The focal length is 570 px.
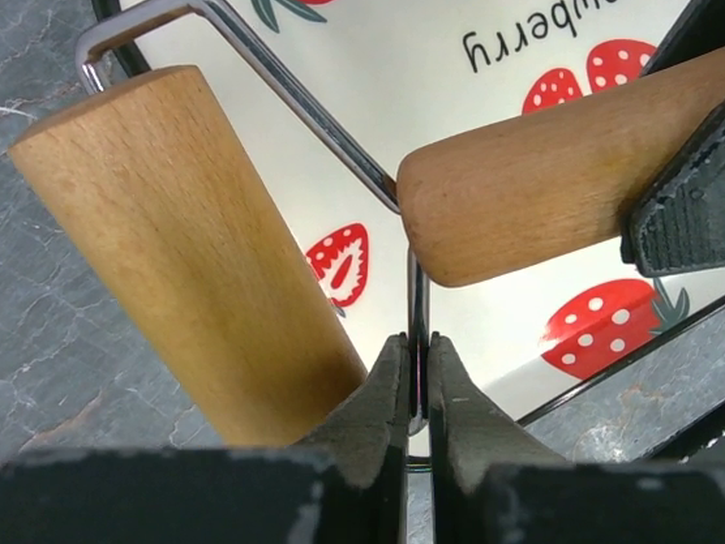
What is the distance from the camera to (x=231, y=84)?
9.21 inches

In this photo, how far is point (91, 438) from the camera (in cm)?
25.9

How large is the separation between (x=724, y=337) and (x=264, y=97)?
265 millimetres

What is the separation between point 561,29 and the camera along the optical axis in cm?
24.4

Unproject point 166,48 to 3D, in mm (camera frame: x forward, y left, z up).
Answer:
(228, 74, 86)

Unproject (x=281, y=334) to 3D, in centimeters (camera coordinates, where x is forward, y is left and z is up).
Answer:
(12.5, 1.7, -1.4)

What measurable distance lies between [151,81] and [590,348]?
0.237m

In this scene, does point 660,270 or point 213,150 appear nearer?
point 660,270

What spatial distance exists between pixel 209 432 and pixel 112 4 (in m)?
0.177

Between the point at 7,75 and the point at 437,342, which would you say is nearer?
the point at 437,342

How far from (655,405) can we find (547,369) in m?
0.073

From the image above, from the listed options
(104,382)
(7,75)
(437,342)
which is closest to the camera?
(437,342)

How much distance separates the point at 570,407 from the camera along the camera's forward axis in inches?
11.16

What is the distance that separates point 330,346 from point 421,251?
4.1cm

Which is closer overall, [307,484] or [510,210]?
[307,484]

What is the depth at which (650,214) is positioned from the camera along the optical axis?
8.6 centimetres

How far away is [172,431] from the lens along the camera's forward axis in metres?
0.262

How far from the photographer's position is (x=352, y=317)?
10.16 inches

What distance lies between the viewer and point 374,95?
9.48 inches

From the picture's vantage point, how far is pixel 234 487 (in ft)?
0.110

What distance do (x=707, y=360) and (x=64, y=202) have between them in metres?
0.308

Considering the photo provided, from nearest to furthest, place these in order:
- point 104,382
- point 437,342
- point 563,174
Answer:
point 563,174 → point 437,342 → point 104,382

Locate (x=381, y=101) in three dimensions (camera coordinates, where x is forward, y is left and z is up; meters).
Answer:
(0.242, -0.009, 0.072)
